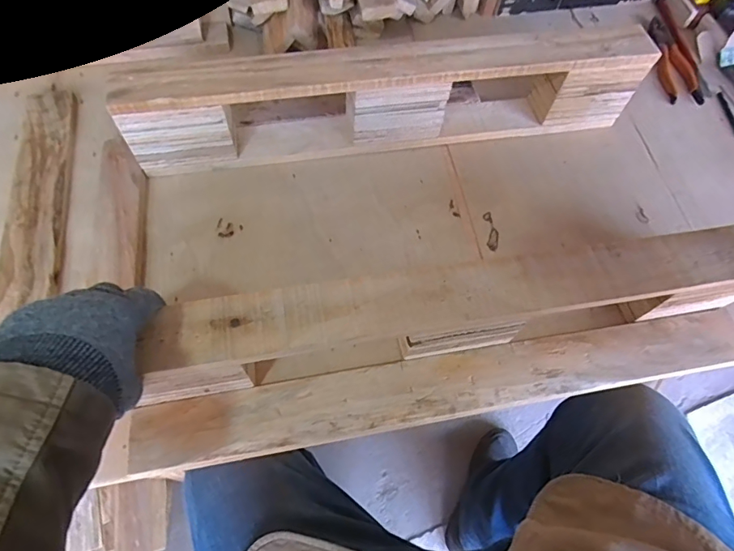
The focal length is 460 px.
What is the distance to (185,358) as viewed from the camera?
1.220 feet

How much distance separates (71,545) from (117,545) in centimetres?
7.7

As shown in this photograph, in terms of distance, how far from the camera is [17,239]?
509mm

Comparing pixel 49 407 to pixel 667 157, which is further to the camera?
pixel 667 157

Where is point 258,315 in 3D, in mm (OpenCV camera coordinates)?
(-93, 35, 392)

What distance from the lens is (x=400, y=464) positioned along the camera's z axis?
99.7cm

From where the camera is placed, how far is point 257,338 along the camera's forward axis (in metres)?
0.384

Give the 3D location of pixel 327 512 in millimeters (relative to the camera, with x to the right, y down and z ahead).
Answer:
(-42, 254, 488)

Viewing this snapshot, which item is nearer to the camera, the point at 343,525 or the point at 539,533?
the point at 539,533

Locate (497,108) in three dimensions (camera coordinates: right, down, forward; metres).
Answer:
(0.185, -0.236, 0.644)

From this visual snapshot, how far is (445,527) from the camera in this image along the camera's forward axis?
3.110 feet

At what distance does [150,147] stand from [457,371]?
435mm

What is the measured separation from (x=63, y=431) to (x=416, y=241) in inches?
16.09

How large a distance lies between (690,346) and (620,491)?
17.8cm

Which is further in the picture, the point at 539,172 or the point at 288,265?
the point at 539,172

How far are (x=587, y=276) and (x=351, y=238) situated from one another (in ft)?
0.873

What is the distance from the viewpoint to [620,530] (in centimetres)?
46.5

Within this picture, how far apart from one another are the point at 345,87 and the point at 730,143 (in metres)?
0.564

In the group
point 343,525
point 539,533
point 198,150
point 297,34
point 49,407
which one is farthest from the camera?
point 297,34

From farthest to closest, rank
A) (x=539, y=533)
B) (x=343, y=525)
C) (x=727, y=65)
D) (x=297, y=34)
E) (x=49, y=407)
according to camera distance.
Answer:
(x=727, y=65)
(x=297, y=34)
(x=343, y=525)
(x=539, y=533)
(x=49, y=407)

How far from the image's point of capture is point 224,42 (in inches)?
26.75

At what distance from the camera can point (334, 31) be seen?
667 millimetres

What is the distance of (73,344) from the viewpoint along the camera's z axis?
0.942 feet
